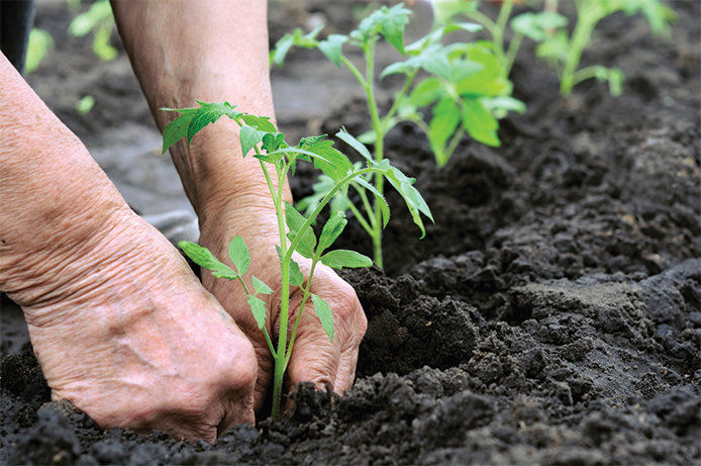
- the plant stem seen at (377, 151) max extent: 15.5 cm
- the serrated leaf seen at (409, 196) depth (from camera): 47.4 cm
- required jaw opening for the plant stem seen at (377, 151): 0.6 cm
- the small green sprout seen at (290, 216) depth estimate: 52.3 cm
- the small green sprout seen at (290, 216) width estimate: 12.3 cm
